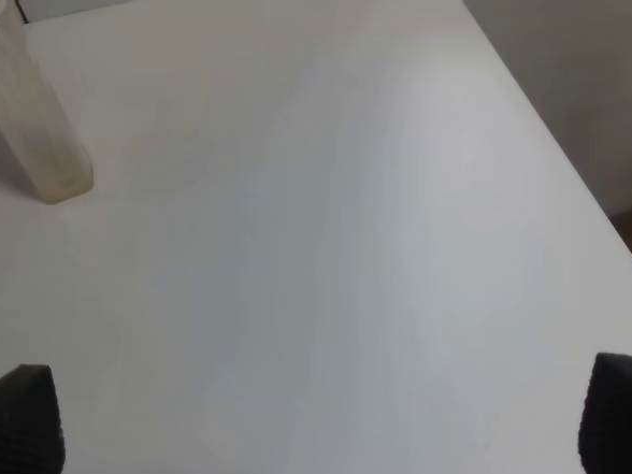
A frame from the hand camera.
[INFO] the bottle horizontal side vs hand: Left.
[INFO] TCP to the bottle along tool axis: 337 mm.
